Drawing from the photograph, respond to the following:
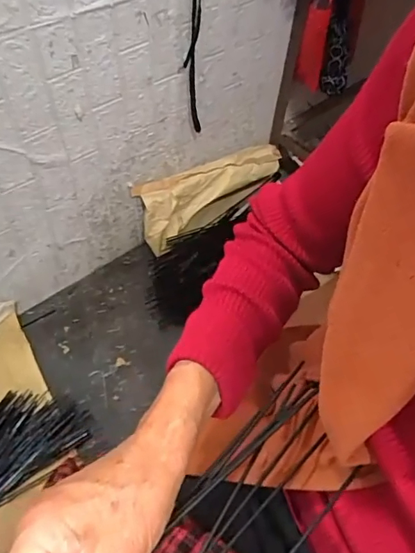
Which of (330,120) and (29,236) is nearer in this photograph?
(29,236)

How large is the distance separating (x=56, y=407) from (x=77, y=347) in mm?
155

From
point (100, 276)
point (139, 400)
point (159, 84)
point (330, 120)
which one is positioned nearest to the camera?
point (159, 84)

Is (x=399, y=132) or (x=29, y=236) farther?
(x=29, y=236)

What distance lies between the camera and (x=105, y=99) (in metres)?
0.96

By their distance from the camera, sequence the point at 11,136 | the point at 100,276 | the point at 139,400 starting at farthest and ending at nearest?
the point at 100,276 > the point at 139,400 > the point at 11,136

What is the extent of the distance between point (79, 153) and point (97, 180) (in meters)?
0.10

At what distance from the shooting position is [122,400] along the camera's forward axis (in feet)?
3.75

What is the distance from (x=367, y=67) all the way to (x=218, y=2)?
67.3cm

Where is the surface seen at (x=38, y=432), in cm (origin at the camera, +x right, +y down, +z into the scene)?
(-36.7, 33.5, 106.6)

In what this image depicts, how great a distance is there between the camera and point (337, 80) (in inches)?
49.50

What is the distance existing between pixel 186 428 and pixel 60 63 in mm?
760

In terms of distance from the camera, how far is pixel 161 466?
0.933 ft

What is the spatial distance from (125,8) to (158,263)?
61.8 centimetres

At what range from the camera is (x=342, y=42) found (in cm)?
117.0

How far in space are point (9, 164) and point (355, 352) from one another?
866 millimetres

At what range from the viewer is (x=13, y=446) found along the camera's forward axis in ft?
3.42

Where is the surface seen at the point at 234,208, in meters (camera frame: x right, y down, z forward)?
(0.076, -0.198, 1.359)

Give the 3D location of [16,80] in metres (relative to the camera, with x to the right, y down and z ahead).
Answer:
(-0.333, -0.341, 0.810)

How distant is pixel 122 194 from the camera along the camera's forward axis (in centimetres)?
119.3

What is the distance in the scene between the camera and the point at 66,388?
1.14m

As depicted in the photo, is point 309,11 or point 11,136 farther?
point 309,11

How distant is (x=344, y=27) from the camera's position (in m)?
1.15
